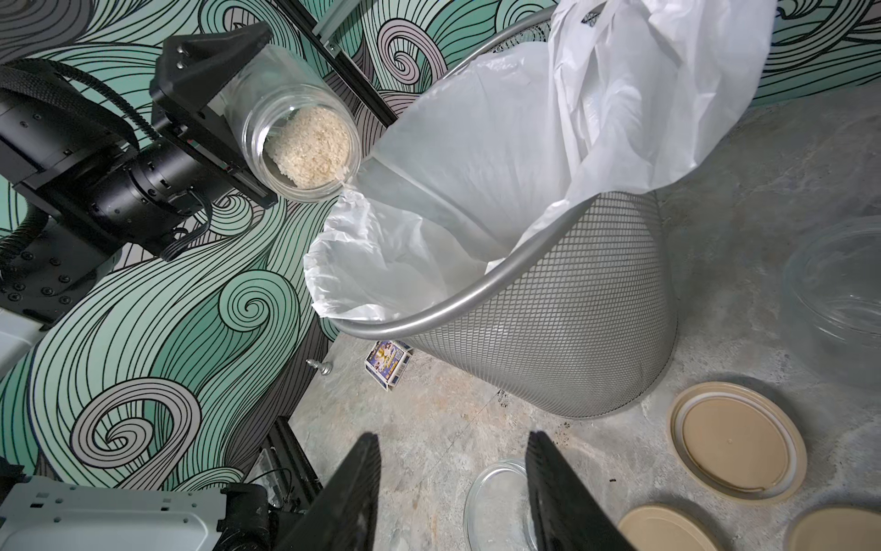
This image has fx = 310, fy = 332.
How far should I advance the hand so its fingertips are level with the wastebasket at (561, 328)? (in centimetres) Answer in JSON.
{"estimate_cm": 8.6}

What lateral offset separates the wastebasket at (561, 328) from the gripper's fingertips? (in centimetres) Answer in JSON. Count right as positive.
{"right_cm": 6.5}

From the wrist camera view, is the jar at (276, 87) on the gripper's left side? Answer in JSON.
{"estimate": true}

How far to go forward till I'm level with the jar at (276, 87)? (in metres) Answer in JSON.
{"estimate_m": 0.188}

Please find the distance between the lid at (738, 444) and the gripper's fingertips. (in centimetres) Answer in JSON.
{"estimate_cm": 29.6}

